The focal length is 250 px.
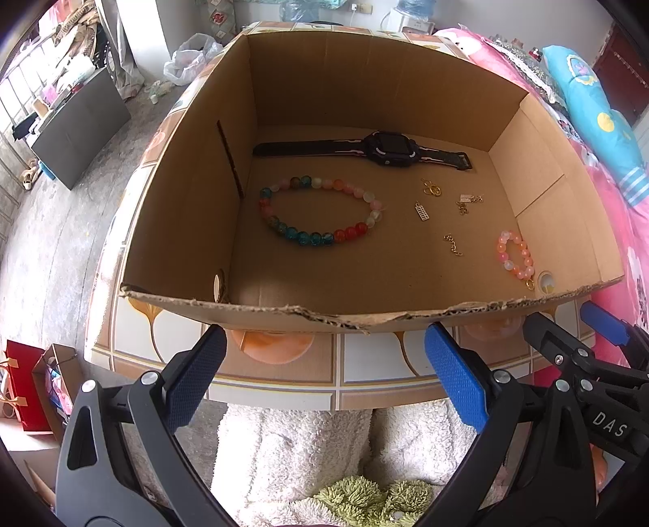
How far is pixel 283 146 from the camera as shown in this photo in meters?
0.214

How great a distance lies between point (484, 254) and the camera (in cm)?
19.2

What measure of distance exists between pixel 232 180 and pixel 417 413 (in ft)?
0.775

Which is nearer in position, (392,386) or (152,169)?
(392,386)

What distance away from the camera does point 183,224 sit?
0.321ft

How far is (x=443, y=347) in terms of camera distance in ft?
0.284

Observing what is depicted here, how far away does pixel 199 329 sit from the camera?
157 millimetres

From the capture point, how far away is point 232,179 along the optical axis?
0.535ft

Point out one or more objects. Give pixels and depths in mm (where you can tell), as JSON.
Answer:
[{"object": "open brown cardboard box", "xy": [406, 97], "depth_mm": 198}, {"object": "tile-patterned bench", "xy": [365, 365], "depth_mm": 161}, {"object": "multicoloured glass-bead bracelet", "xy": [321, 211]}]

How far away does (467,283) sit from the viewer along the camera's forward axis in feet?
0.592

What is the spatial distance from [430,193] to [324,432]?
0.226 metres

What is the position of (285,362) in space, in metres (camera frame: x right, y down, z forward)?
(-0.027, 0.070, 0.156)

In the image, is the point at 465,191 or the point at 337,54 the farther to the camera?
the point at 465,191

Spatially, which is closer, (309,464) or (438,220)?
(309,464)

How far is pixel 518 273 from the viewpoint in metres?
0.182

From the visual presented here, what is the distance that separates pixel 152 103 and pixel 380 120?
152.5cm

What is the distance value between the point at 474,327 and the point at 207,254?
0.665 feet

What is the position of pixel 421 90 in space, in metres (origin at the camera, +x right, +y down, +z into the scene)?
(0.092, -0.162, 0.188)
